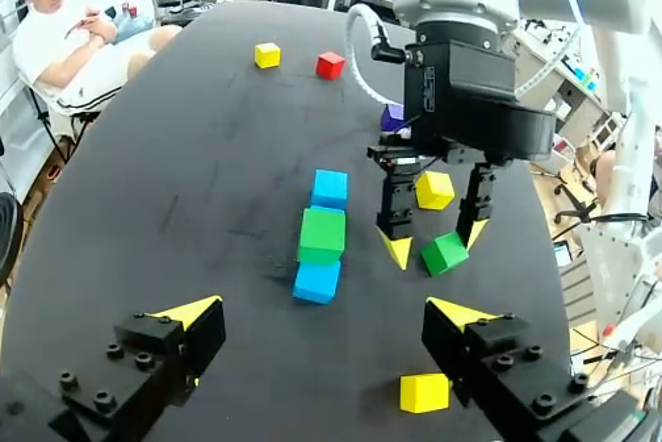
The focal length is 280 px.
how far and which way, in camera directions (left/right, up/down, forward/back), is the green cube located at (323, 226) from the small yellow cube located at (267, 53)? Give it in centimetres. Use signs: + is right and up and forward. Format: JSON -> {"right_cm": 8.4, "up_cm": -24.1, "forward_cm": -17.6}
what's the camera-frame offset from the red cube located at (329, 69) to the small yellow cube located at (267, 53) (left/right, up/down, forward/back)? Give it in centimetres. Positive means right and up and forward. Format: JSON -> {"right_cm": -9.3, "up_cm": 2.4, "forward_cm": -1.5}
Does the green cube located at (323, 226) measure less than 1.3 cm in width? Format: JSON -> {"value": false}
